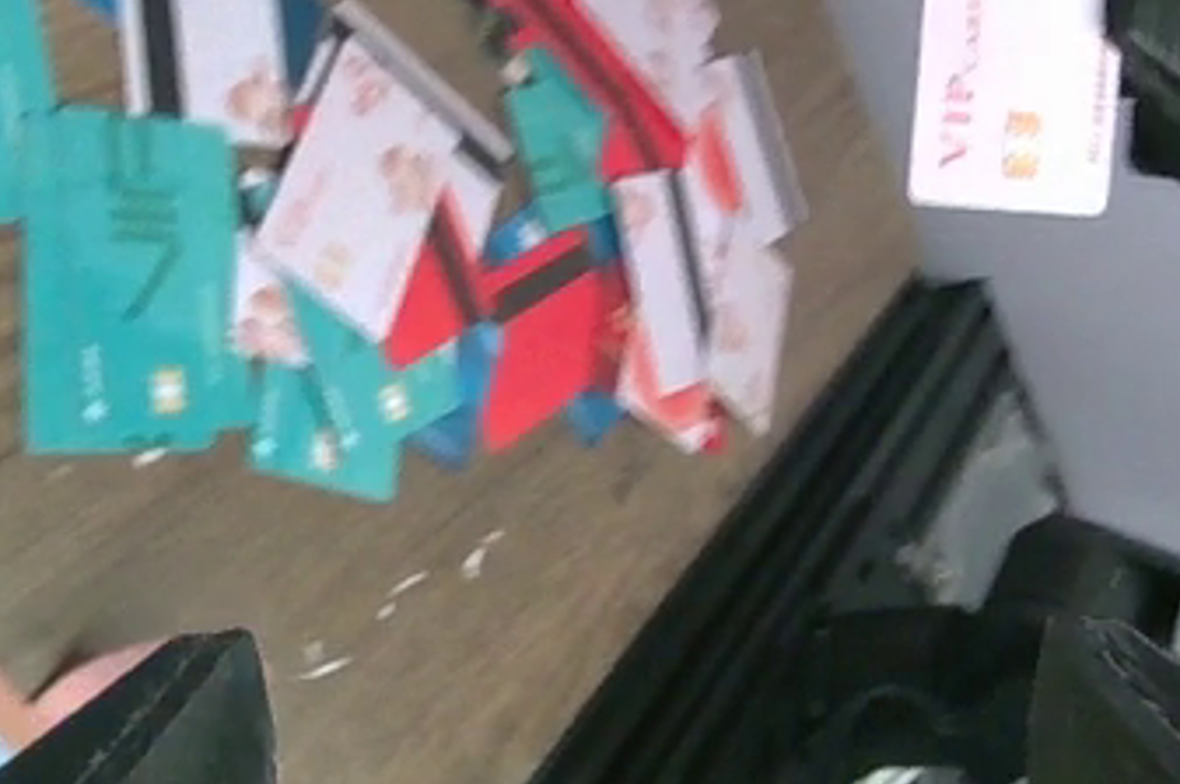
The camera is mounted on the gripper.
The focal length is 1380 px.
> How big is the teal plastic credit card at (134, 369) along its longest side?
I'd say 8.9 cm.
